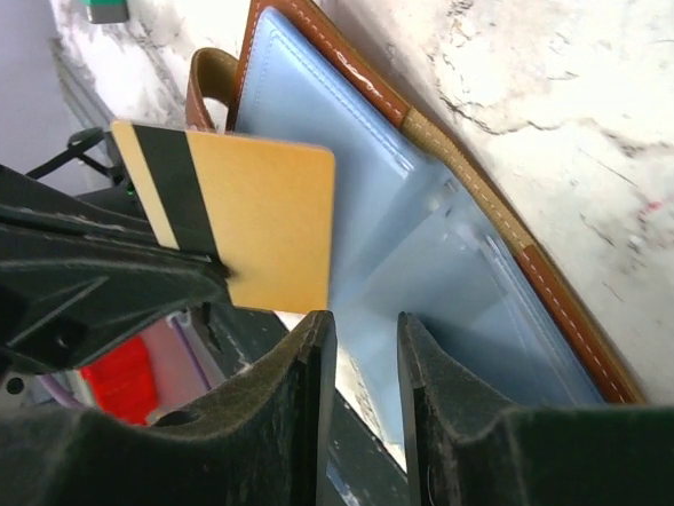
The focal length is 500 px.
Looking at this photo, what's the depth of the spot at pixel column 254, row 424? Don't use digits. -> seven centimetres
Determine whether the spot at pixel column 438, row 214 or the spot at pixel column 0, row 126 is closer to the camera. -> the spot at pixel column 438, row 214
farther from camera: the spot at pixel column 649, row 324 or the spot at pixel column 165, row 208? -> the spot at pixel column 165, row 208
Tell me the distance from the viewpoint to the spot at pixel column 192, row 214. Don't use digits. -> fifteen centimetres
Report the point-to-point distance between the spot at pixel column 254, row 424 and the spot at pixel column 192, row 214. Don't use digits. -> nine centimetres
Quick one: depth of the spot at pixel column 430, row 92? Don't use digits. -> twelve centimetres
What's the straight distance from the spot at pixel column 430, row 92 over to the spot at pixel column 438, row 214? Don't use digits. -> three centimetres
